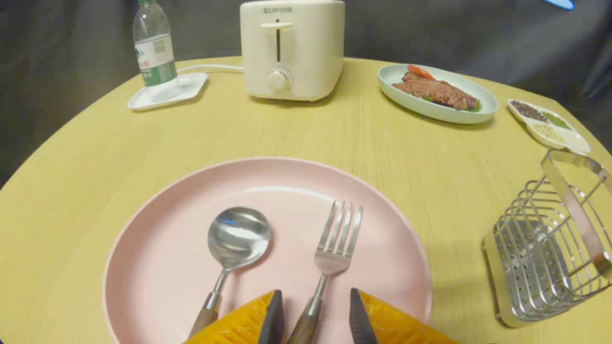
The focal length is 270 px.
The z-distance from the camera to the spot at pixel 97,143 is 33.1cm.
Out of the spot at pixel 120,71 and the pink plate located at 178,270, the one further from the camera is the spot at pixel 120,71.
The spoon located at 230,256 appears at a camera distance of 17.3cm.
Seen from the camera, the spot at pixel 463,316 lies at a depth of 13.8cm.
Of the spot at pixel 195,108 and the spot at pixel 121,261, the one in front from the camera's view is the spot at pixel 121,261.
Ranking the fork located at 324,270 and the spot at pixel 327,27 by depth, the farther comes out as the spot at pixel 327,27.
